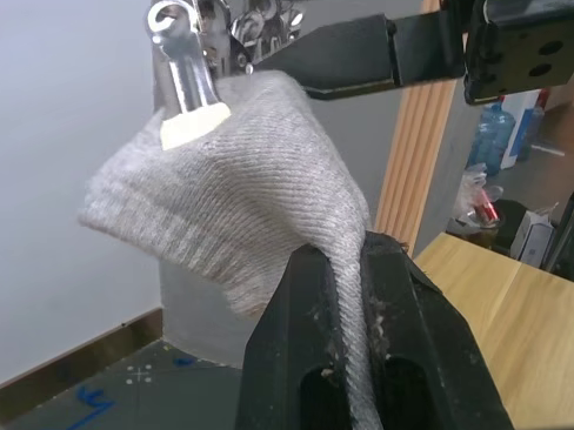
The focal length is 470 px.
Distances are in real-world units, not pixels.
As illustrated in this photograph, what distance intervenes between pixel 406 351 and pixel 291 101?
0.061 meters

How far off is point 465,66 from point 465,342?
0.342 ft

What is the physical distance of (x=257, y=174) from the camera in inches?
3.78

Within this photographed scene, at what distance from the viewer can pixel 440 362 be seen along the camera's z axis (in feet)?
0.203

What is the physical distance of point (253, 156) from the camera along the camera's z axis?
9.5cm

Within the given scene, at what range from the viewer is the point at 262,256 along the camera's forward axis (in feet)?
0.356

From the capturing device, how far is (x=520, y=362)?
375 millimetres

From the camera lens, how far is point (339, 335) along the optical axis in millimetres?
71

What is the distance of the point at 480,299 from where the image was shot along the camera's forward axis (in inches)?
17.64

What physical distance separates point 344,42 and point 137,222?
0.295ft

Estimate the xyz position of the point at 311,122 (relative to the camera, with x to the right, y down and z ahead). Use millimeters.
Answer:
(6, -20, 102)

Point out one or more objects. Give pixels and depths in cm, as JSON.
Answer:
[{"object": "metal clip", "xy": [187, 68], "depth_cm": 10.8}]

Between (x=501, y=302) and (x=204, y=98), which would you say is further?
(x=501, y=302)

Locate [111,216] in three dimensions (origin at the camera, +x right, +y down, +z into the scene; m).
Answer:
(-0.041, 0.000, 0.113)

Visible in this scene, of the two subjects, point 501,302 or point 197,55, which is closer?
point 197,55

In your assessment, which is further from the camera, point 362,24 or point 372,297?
point 362,24

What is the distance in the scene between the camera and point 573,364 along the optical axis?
1.259 ft

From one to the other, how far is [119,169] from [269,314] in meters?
0.059
